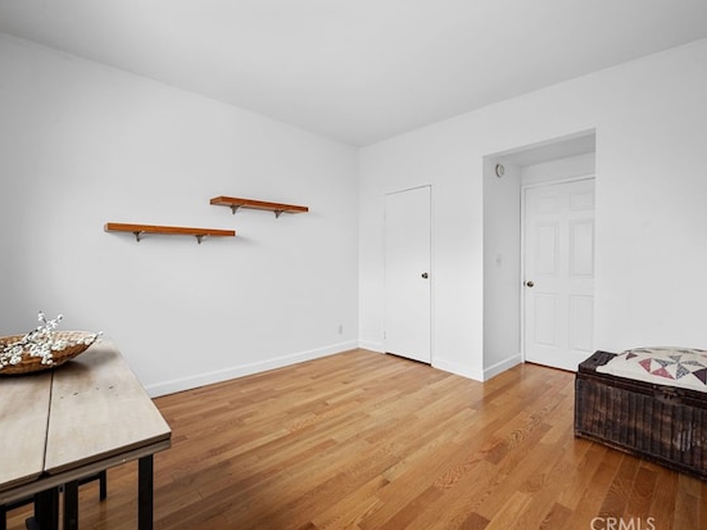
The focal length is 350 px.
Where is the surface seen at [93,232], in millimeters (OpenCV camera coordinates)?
(-2031, -253, 2910)

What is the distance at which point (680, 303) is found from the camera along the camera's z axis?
7.72 feet

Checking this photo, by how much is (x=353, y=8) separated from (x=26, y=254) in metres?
2.81

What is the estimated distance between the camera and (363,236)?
479 centimetres

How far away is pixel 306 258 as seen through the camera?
167 inches

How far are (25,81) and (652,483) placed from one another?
4778 mm

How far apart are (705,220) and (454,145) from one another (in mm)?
2201

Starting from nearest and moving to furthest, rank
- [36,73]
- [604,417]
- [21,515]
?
1. [21,515]
2. [604,417]
3. [36,73]

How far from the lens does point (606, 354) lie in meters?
2.59

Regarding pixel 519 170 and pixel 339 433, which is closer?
pixel 339 433

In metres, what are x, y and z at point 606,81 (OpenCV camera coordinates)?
(2.03, -1.47, 2.69)

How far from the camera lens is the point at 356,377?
361 centimetres

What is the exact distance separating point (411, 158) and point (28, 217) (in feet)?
11.5

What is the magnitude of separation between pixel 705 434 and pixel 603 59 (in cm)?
262

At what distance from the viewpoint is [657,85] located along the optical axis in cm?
245

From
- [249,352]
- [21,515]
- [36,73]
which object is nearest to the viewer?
[21,515]

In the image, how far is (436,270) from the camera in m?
3.94

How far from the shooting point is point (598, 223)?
2757mm

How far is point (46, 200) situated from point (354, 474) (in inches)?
114

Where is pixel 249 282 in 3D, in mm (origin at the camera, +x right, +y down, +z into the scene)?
(-1074, 187, 3774)

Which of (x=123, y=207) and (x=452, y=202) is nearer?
(x=123, y=207)

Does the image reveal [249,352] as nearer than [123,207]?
No

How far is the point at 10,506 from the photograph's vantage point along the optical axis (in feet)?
5.37
